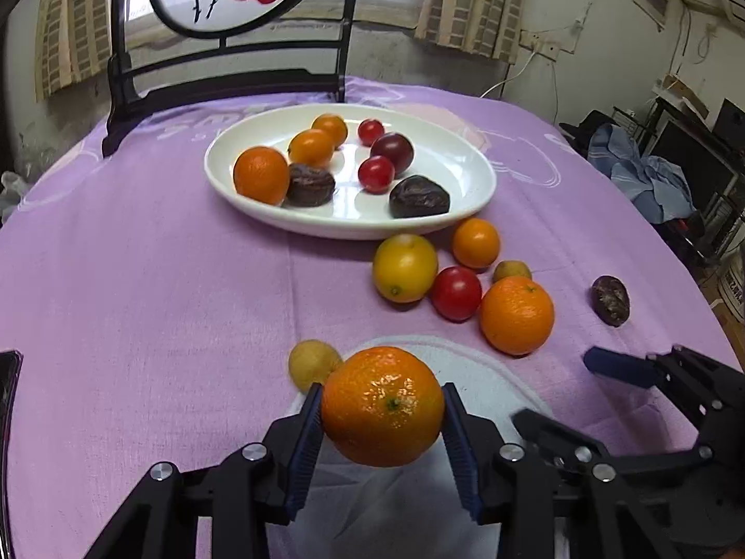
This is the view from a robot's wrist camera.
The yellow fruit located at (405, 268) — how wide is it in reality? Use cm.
3.7 centimetres
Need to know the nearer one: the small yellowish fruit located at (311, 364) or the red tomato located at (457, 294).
the small yellowish fruit
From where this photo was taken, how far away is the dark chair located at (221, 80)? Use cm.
32.6 centimetres
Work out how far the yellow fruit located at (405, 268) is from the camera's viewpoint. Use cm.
16.8 centimetres
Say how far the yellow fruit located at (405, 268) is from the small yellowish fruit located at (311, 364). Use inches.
2.8 inches
